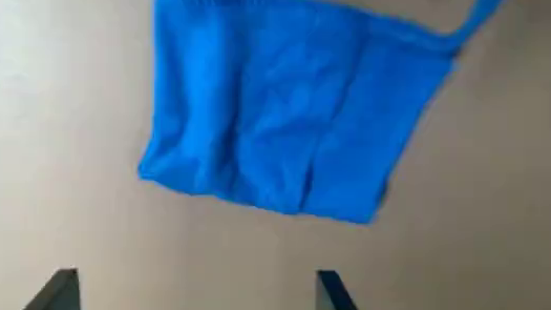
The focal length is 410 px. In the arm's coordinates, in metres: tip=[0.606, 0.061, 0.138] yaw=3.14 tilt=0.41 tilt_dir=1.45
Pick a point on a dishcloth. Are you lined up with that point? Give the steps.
Dishcloth: at (290, 99)
Going straight down, the gripper lands at: (220, 117)
Error right in the picture ≈ 0.044 m
Error up in the picture ≈ 0.014 m
Picture right, in the arm's axes = (cos(yaw), sin(yaw)) = (cos(3.14), sin(3.14)) = (-1.000, 0.002)
Picture up, in the arm's axes = (-sin(yaw), cos(yaw)) = (-0.002, -1.000)
Move = error right * picture right + error up * picture up = 0.044 * (-1.000, 0.002) + 0.014 * (-0.002, -1.000) = (-0.044, -0.014) m
Goal = tip + move = (0.606, 0.061) + (-0.044, -0.014) = (0.562, 0.047) m
Length of the move = sqrt((-0.044)^2 + (-0.014)^2) = 0.046 m
Lined up (within 0.02 m)? 0.046 >= 0.02, so no
